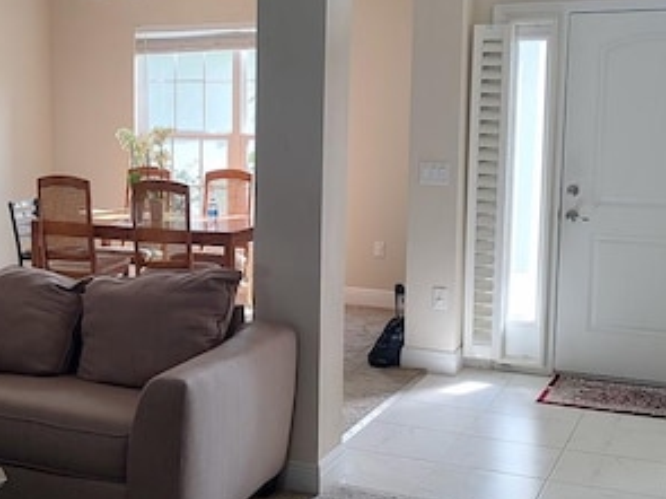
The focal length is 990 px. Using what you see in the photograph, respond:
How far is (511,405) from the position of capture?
470cm

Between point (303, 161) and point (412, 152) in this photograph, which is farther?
point (412, 152)

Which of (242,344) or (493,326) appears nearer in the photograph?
(242,344)

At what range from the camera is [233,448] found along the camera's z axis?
9.71ft

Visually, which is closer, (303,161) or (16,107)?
(303,161)

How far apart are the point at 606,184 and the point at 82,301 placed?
9.15 ft

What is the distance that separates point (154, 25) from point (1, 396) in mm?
4703

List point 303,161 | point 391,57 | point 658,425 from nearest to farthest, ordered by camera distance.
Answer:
point 303,161, point 658,425, point 391,57

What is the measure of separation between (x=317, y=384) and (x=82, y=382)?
80 centimetres

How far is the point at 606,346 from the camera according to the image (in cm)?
516

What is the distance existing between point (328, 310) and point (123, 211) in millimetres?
3732

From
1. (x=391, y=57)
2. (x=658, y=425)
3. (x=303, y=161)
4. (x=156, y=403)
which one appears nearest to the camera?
(x=156, y=403)

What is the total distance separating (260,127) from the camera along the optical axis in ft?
11.0

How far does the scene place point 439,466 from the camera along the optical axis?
3.85 m

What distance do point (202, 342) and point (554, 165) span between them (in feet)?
8.22

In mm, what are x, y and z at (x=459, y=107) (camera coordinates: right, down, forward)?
(625, -715, 5061)

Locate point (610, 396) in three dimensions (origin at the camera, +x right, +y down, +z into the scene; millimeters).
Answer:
(1298, 693, 4889)

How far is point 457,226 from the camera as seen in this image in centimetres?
516

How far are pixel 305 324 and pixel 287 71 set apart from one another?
86 centimetres

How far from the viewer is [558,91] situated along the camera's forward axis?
5.02m

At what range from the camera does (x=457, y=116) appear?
5068mm

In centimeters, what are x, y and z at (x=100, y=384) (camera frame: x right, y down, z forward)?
(-77, 45, 320)

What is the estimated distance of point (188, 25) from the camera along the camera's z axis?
7078 millimetres
